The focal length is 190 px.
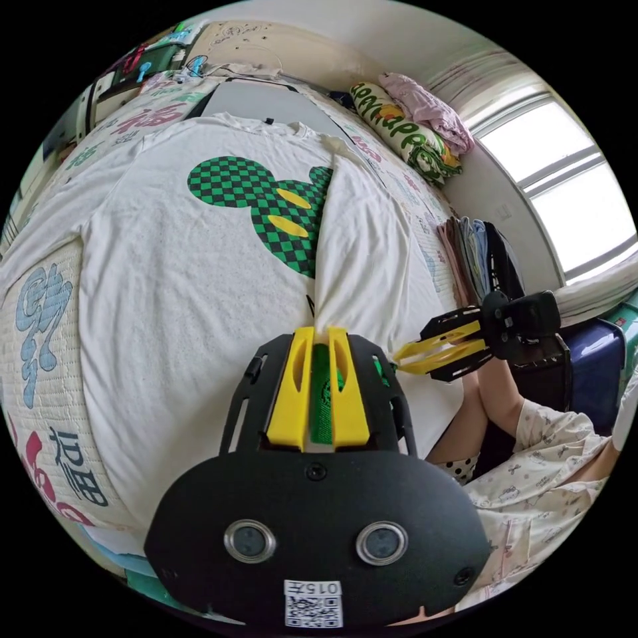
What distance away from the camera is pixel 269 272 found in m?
0.235

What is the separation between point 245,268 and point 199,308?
0.077 meters

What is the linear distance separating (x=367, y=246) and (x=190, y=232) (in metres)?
0.298

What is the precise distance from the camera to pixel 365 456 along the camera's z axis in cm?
5.0

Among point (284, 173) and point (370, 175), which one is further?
point (370, 175)

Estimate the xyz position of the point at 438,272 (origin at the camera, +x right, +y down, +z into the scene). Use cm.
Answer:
(41.5, -18.7, 57.2)

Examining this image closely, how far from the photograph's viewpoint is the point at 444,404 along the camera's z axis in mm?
375

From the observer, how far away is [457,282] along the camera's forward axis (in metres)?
0.652

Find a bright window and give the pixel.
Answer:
[571,193]

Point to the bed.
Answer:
[40,319]

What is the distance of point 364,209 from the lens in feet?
1.211

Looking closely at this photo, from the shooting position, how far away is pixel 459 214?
1298mm

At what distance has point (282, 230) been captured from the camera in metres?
0.262

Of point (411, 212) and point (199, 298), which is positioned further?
point (411, 212)

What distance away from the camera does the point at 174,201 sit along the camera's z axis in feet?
0.636

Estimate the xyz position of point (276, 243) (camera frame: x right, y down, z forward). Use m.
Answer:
(-0.064, -0.117, 0.251)

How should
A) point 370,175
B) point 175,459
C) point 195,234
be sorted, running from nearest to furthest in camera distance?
point 175,459 < point 195,234 < point 370,175

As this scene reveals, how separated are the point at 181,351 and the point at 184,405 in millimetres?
57

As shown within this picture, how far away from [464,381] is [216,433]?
68.7cm
